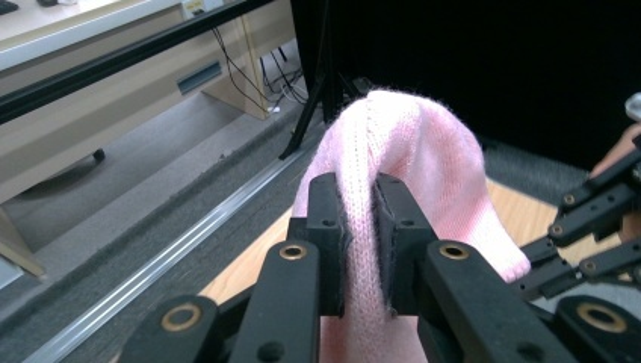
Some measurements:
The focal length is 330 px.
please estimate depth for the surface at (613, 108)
1.15 metres
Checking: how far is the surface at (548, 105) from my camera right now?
1.25 metres
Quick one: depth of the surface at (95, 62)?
0.77 metres
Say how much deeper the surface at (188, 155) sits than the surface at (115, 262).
0.38 metres
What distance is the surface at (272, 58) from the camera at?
2.05 metres
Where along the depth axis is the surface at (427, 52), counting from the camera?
1.39 metres
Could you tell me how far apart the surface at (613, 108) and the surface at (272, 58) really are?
1.69 metres
